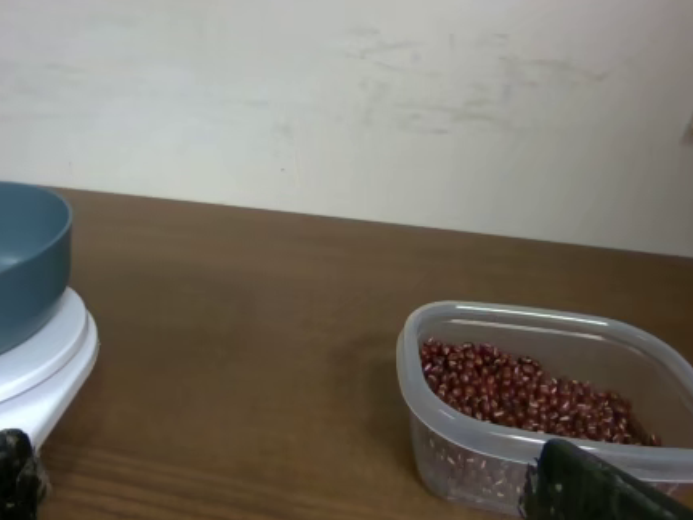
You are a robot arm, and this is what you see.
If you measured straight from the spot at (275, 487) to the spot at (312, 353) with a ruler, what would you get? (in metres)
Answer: about 0.124 meters
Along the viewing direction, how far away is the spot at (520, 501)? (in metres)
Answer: about 0.274 meters
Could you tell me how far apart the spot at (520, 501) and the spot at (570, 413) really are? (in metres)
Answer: about 0.065 meters
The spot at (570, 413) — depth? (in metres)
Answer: about 0.312 meters
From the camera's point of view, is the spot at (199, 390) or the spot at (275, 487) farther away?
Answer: the spot at (199, 390)
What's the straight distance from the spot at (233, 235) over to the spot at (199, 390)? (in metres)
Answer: about 0.245 meters
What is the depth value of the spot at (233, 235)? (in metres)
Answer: about 0.559 meters
